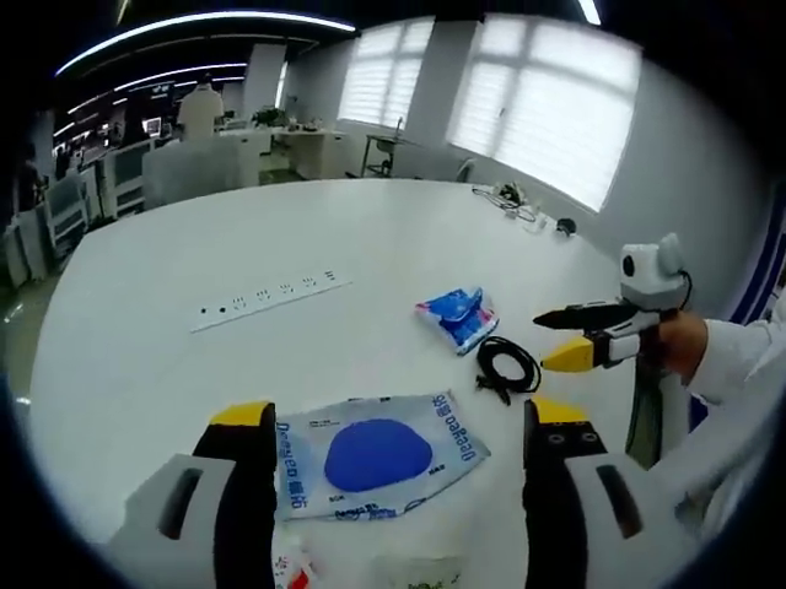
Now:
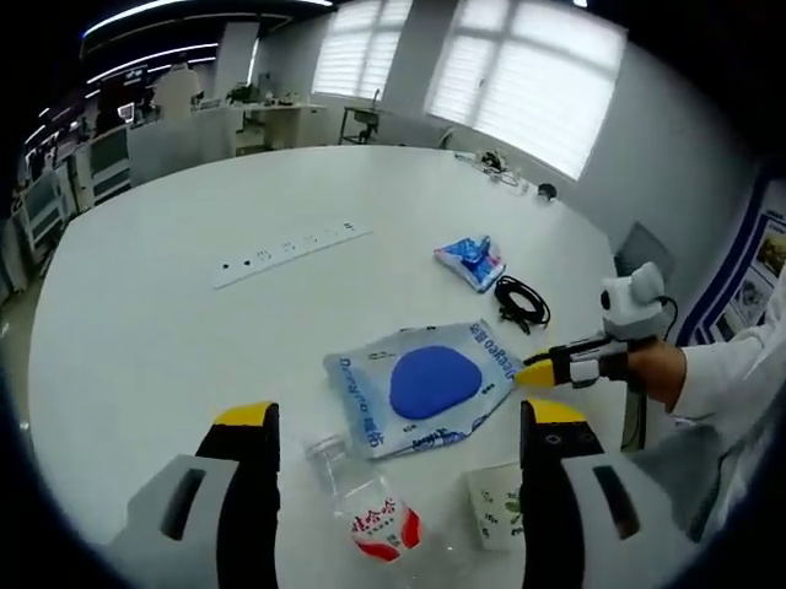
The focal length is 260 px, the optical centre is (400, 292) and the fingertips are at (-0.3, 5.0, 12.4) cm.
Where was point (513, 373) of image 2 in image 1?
[472, 455]
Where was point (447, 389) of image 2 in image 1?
[389, 465]
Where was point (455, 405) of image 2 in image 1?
[393, 482]
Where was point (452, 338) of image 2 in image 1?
[407, 411]
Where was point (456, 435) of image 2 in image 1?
[386, 512]
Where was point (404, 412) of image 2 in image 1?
[336, 482]
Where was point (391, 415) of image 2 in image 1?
[321, 482]
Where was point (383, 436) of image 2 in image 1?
[308, 500]
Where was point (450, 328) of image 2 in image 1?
[406, 400]
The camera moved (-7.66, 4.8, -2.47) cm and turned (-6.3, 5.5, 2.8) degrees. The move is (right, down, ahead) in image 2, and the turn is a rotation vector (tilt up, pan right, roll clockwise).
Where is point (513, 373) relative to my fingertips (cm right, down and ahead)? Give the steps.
Same point in image 1: (472, 455)
Lens distortion: significant, but it mostly cancels in the depth
Corrected for the turn = (472, 455) rotated by (6.3, -5.5, -2.8) degrees = (449, 412)
Parallax in x = 449 − 513 = -64 px
Pixels from centre = 449 − 400 = 49 px
Depth = (focal length × move right − pixels from centre × move ahead) / parallax = (260 × (-7.66) − 49 × (-2.47)) / (-64) = (-1991.6 − (-121.03)) / (-64) = -1870.57 / (-64) = 29.2 cm
Right of the camera ≈ 14.2 cm
Down from the camera ≈ 10.2 cm
Offset = (right, down, depth) − fingertips = (14.2, 10.2, 29.2) − (-0.3, 5.0, 12.4) = (14.5, 5.2, 16.8) cm
Between the fingers? no
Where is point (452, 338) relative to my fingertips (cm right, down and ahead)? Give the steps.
Same point in image 1: (407, 411)
Lens distortion: small
Corrected for the turn = (407, 411) rotated by (6.3, -5.5, -2.8) degrees = (387, 378)
Parallax in x = 387 − 452 = -65 px
Pixels from centre = 387 − 400 = -13 px
Depth = (focal length × move right − pixels from centre × move ahead) / parallax = (260 × (-7.66) − (-13) × (-2.47)) / (-65) = (-1991.6 − 32.11) / (-65) = -2023.71 / (-65) = 31.1 cm
Right of the camera ≈ 6.4 cm
Down from the camera ≈ 5.6 cm
Offset = (right, down, depth) − fingertips = (6.4, 5.6, 31.1) − (-0.3, 5.0, 12.4) = (6.7, 0.6, 18.7) cm
Between the fingers? no
